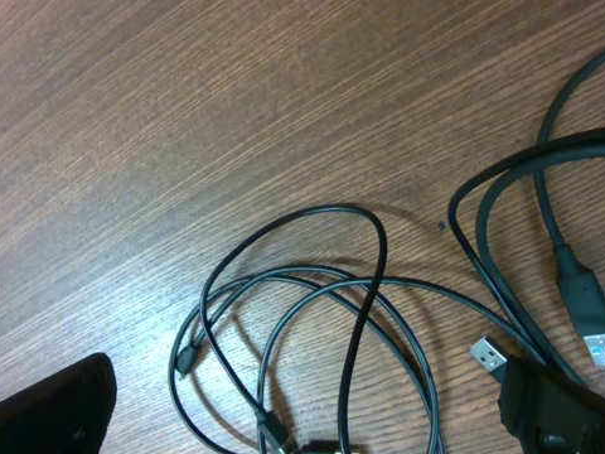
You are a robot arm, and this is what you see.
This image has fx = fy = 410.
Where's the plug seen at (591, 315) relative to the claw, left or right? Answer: Right.
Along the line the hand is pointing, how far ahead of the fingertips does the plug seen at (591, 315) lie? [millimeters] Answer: Around 60 millimeters.
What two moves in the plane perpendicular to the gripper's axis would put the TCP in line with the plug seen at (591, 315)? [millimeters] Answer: Right 109 millimeters, down 28 millimeters.
